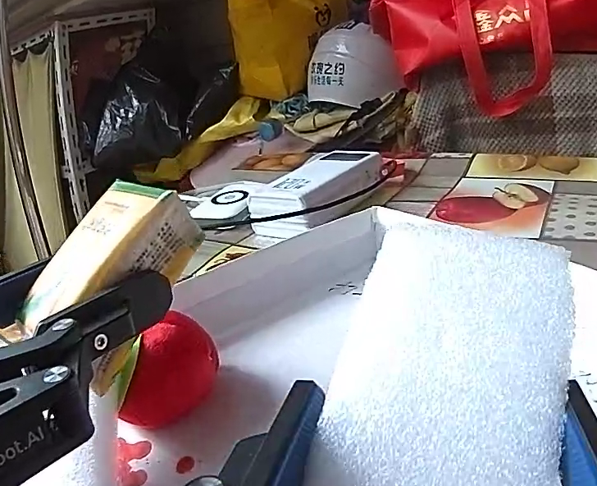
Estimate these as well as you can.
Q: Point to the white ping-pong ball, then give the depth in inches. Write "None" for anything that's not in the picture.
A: None
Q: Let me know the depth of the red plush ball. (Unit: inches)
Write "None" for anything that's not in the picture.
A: ~9.0 in.
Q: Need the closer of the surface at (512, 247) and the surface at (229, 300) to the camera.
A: The surface at (512, 247).
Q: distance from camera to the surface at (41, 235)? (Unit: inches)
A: ~35.5 in.
